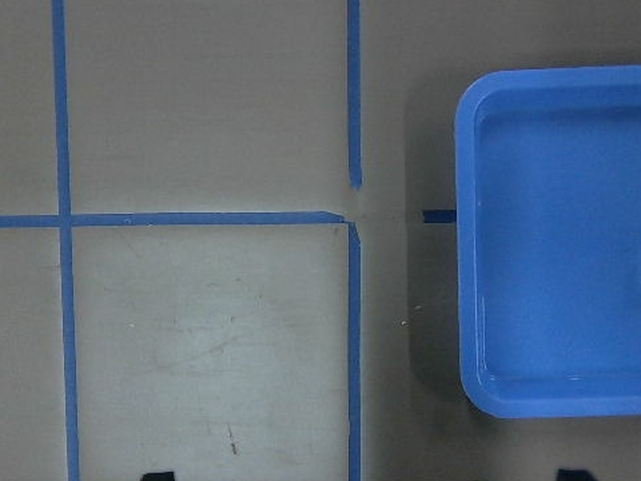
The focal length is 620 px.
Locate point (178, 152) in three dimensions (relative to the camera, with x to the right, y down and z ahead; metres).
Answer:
(-0.117, -0.072, 0.513)

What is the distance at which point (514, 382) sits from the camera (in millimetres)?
505

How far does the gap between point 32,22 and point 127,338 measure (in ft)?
0.895

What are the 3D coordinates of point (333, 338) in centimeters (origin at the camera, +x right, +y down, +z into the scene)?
(1.1, 8.2, 51.5)

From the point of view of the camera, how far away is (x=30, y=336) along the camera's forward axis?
0.525 meters

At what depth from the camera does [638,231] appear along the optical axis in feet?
1.638

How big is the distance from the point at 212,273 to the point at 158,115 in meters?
0.137

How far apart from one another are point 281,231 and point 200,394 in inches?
6.07

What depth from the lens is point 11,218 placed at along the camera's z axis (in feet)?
1.709

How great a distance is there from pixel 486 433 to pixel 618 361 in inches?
4.84

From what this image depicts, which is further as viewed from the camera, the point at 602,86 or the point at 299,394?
the point at 299,394

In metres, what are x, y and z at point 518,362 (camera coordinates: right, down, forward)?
(0.163, 0.101, 0.508)

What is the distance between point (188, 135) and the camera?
512 millimetres

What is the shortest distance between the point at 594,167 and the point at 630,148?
32 millimetres

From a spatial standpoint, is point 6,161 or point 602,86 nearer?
point 602,86

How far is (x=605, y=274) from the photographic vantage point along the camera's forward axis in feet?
1.647

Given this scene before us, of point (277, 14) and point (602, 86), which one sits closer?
point (602, 86)

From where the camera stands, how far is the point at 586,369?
1.661 feet

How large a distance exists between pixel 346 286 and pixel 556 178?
19.0cm

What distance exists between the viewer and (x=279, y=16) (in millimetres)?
505

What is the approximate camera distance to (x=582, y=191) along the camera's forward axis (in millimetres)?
499
